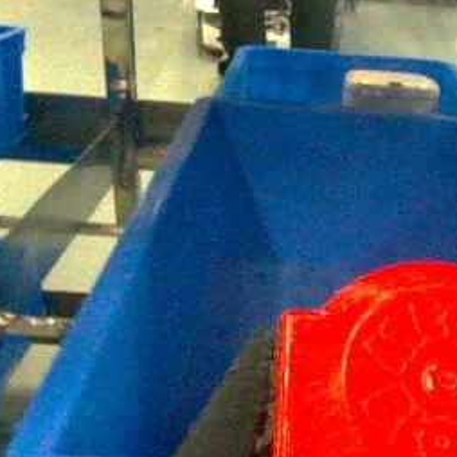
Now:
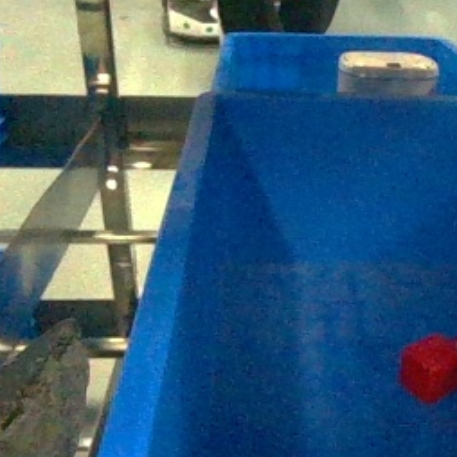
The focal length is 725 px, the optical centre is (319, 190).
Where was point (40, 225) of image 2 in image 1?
[46, 215]
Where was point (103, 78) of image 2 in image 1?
[123, 82]
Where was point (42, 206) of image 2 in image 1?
[49, 196]
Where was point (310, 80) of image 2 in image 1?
[317, 93]
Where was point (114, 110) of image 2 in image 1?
[130, 113]
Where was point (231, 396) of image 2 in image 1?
[201, 378]
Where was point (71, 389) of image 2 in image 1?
on the gripper
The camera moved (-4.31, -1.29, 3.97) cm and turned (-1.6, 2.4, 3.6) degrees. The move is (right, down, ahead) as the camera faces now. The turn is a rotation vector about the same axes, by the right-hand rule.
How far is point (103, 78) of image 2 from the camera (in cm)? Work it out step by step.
Match in image 1: (123, 82)
Lens distortion: small
Corrected for the turn = (123, 82) rotated by (1.6, -2.4, -3.6) degrees = (82, 73)
Shift in x = 82 - 103 = -21 px
Pixels from centre = 82 - 319 = -237 px
Depth = (focal length * move right - pixels from centre * move ahead) / shift = (725 * (-4.31) - (-237) * 3.97) / (-21) = (-3124.75 - (-940.89)) / (-21) = -2183.86 / (-21) = 104.0 cm
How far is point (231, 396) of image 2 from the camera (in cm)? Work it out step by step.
Match in image 1: (201, 378)
Lens distortion: small
Corrected for the turn = (201, 378) rotated by (1.6, -2.4, -3.6) degrees = (182, 366)
Shift in x = 182 - 231 = -49 px
Pixels from centre = 182 - 319 = -137 px
Depth = (focal length * move right - pixels from centre * move ahead) / shift = (725 * (-4.31) - (-137) * 3.97) / (-49) = (-3124.75 - (-543.89)) / (-49) = -2580.86 / (-49) = 52.7 cm
